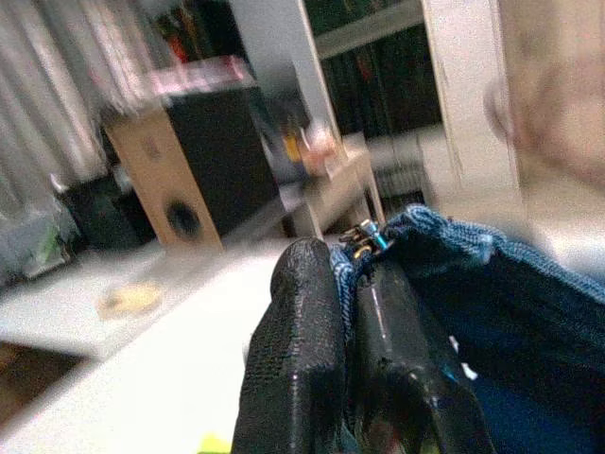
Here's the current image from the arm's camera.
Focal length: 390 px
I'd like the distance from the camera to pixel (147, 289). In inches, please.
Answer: about 31.5 in
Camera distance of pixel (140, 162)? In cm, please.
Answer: about 89.3 cm
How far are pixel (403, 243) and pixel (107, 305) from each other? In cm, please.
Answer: about 80.9 cm
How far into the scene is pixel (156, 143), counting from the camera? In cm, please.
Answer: about 84.4 cm
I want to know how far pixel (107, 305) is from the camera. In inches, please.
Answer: about 29.9 in
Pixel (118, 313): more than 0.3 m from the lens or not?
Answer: yes
